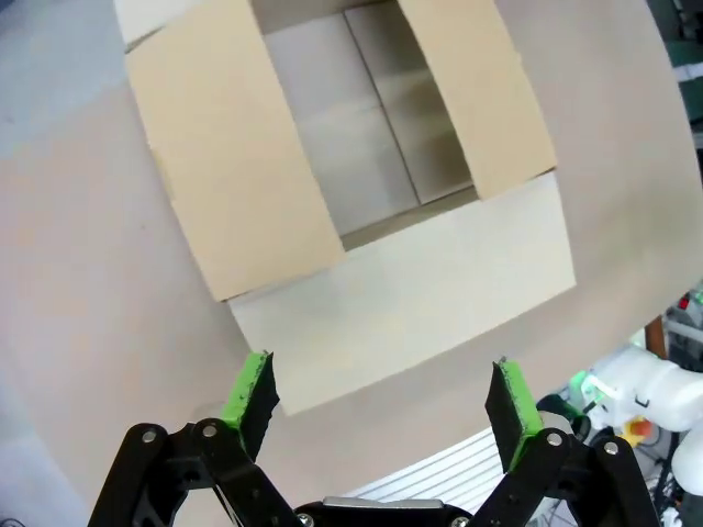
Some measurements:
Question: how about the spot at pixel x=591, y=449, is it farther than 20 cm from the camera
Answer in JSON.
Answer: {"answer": false}

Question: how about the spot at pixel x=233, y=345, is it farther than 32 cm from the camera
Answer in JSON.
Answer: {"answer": true}

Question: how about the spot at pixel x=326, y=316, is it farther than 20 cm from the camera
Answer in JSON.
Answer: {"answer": true}

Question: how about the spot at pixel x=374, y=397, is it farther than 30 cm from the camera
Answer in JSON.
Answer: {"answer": true}

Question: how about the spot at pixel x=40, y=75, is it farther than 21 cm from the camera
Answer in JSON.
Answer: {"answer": true}

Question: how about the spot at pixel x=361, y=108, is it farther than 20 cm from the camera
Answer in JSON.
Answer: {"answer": true}

